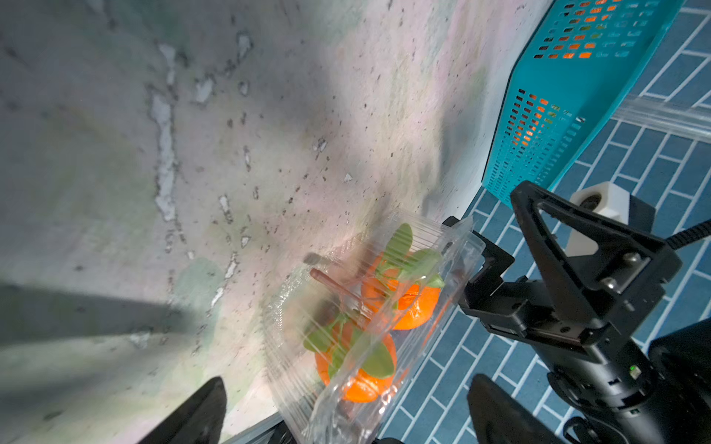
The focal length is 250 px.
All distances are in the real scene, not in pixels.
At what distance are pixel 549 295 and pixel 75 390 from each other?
8.34 inches

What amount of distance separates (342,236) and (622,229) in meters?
0.16

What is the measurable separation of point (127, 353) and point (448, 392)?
626mm

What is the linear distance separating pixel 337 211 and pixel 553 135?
335mm

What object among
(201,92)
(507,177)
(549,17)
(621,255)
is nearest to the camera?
(201,92)

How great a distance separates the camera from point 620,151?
1.807ft

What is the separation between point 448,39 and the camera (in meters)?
0.15

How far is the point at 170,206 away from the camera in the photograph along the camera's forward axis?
0.07 m

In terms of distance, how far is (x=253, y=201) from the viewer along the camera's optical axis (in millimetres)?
96

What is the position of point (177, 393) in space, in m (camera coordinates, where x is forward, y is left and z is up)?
(0.111, 0.077, -0.066)

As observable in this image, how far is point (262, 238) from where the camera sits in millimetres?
110

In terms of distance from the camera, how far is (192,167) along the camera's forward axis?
73 millimetres

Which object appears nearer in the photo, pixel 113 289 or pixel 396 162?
pixel 113 289

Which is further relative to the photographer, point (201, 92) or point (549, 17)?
point (549, 17)

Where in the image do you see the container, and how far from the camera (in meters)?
(292,308), 0.143 meters

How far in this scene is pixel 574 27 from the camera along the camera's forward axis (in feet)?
0.86

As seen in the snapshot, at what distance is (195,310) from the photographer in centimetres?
9.8

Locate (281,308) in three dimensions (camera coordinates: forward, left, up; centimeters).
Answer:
(14.4, 3.9, -3.9)
